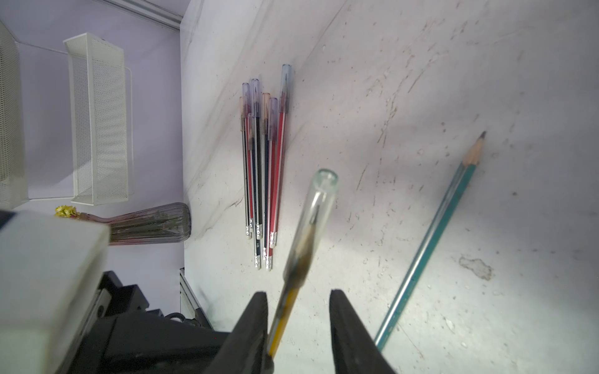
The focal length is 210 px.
Q: To line the hand up with the teal pencil at pixel (466, 168), how far left or right, and how far up or down? Round it. Spell it out.
A: Nine centimetres to the right / four centimetres up.
Q: How far forward must the end effector still travel before its fingertips draw level with the teal pencil at pixel (466, 168)? Round it. Spell it out.
A: Four centimetres.
